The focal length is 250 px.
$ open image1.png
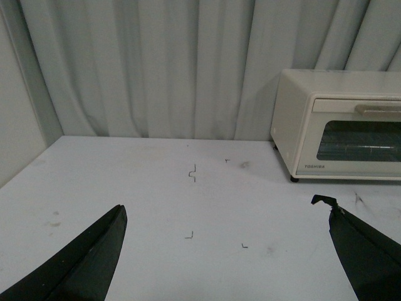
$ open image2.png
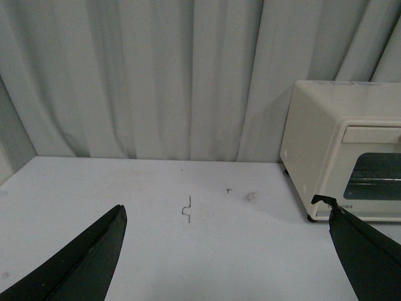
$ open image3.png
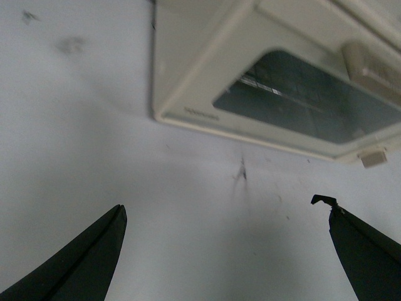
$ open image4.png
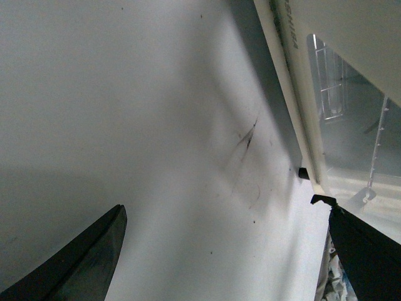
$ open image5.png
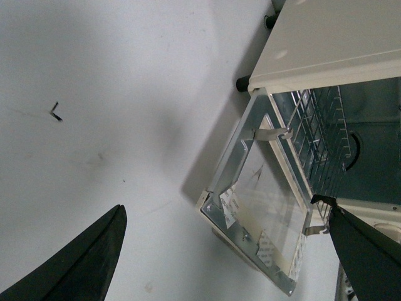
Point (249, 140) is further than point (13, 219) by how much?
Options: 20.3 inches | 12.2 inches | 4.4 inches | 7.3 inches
4.4 inches
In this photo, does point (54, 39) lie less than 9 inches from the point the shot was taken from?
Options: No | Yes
Yes
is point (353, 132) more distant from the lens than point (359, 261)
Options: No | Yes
Yes
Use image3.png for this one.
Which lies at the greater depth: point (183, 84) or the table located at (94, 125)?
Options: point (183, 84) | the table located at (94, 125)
the table located at (94, 125)
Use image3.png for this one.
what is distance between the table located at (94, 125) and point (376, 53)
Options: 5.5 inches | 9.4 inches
9.4 inches
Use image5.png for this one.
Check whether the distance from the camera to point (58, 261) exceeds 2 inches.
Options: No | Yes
Yes
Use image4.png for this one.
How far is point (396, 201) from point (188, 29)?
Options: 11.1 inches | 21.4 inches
11.1 inches
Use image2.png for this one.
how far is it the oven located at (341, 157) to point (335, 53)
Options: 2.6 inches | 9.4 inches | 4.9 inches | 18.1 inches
9.4 inches
